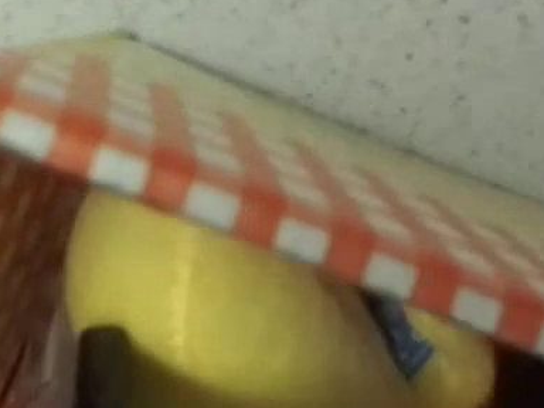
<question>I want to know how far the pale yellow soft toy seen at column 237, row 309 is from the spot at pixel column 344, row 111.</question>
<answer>68 mm.</answer>
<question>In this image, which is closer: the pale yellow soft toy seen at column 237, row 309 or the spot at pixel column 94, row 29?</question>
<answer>The pale yellow soft toy seen at column 237, row 309.</answer>
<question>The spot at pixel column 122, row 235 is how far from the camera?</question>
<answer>161 mm.</answer>
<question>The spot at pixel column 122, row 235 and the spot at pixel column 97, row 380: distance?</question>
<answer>29 mm.</answer>
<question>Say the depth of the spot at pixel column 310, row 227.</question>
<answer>113 mm.</answer>
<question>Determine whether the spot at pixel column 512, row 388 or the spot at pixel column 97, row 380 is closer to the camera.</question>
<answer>The spot at pixel column 97, row 380.</answer>
